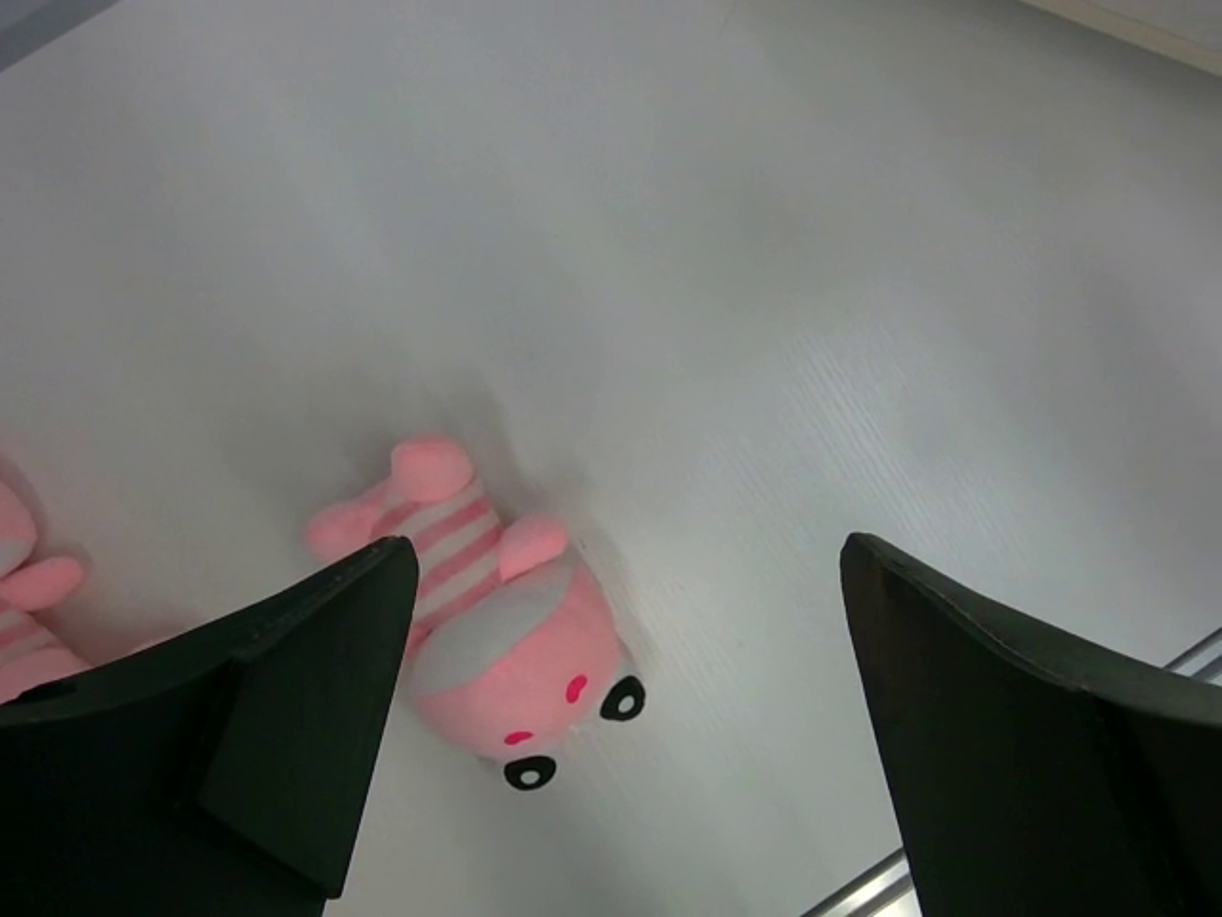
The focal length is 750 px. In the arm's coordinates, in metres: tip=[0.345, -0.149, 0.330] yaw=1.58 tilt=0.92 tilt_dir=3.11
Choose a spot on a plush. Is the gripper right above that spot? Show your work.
Plush: at (516, 650)
Spot straight below the gripper: (607, 516)
Offset right in the picture ~ -0.048 m
Offset up in the picture ~ -0.066 m
Picture right, in the arm's axes = (cos(yaw), sin(yaw)) = (cos(1.58), sin(1.58)) = (-0.009, 1.000)
Picture up, in the arm's axes = (-sin(yaw), cos(yaw)) = (-1.000, -0.009)
Move = offset right * picture right + offset up * picture up = -0.048 * (-0.009, 1.000) + (-0.066) * (-1.000, -0.009) = (0.066, -0.047) m
New position = tip + move = (0.345, -0.149) + (0.066, -0.047) = (0.411, -0.196) m
Length of the move = sqrt(0.066**2 + (-0.047)**2) = 0.081 m
Lined up (within 0.02 m)? 0.081 >= 0.02, so no
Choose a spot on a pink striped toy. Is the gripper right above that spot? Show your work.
Pink striped toy: at (35, 658)
Spot straight below the gripper: (607, 516)
Offset right in the picture ~ -0.304 m
Offset up in the picture ~ -0.072 m
Picture right, in the arm's axes = (cos(yaw), sin(yaw)) = (cos(1.58), sin(1.58)) = (-0.009, 1.000)
Picture up, in the arm's axes = (-sin(yaw), cos(yaw)) = (-1.000, -0.009)
Move = offset right * picture right + offset up * picture up = -0.304 * (-0.009, 1.000) + (-0.072) * (-1.000, -0.009) = (0.075, -0.303) m
New position = tip + move = (0.345, -0.149) + (0.075, -0.303) = (0.420, -0.452) m
Length of the move = sqrt(0.075**2 + (-0.303)**2) = 0.312 m
Lined up (within 0.02 m)? 0.312 >= 0.02, so no
